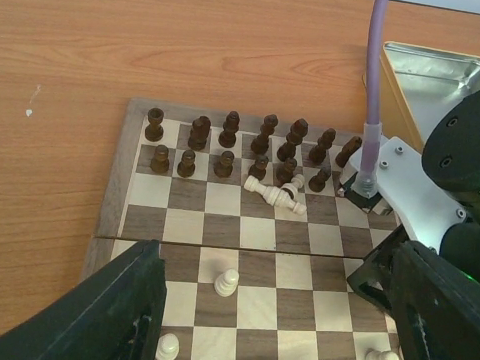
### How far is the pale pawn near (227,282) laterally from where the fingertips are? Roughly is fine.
Best guess: 4 cm left.

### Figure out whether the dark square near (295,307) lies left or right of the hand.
I'd say right.

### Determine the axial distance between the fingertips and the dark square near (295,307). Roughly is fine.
Something like 14 cm.

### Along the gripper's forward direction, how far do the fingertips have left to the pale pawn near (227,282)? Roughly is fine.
14 cm ahead.

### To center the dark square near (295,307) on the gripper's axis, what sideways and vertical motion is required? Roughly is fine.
It's 1 cm right and 18 cm down.

